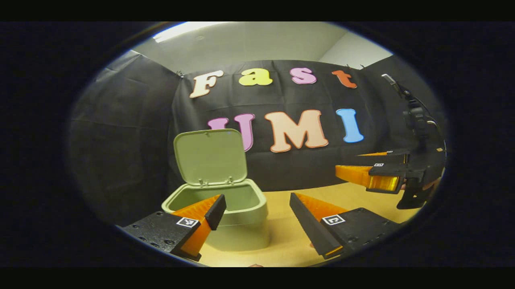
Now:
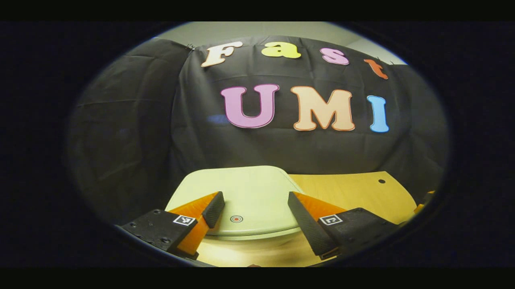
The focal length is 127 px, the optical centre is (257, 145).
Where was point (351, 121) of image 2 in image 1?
[323, 137]
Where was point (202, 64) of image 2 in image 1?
[191, 95]
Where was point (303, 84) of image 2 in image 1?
[275, 109]
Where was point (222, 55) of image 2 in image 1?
[206, 86]
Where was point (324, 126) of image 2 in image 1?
[298, 146]
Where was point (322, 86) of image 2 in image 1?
[292, 109]
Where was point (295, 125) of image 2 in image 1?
[272, 148]
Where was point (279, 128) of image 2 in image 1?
[259, 152]
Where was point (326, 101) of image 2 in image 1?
[296, 123]
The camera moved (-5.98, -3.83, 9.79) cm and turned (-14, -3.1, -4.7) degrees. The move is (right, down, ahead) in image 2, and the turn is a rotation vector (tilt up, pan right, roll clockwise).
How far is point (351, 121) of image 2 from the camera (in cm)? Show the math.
In image 1: (323, 137)
Lens distortion: too large to triangulate
Depth by eye ≈ 53.5 cm
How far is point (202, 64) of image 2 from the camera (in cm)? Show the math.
In image 1: (191, 95)
Lens distortion: too large to triangulate
Depth by eye ≈ 61.1 cm
